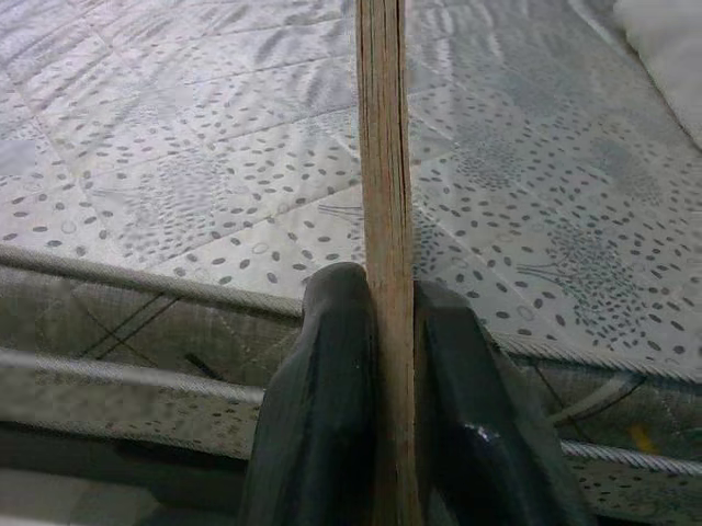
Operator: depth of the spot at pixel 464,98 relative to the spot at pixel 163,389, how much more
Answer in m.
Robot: 0.185 m
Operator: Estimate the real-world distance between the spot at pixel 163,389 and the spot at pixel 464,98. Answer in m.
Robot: 0.404 m
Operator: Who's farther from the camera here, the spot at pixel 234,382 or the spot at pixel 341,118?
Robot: the spot at pixel 341,118
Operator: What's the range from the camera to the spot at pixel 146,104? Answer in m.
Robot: 0.394 m
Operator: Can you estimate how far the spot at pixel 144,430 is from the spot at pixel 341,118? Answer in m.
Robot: 0.319 m
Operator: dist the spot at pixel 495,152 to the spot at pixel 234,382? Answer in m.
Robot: 0.302 m
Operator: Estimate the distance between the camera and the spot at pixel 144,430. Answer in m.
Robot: 0.362 m
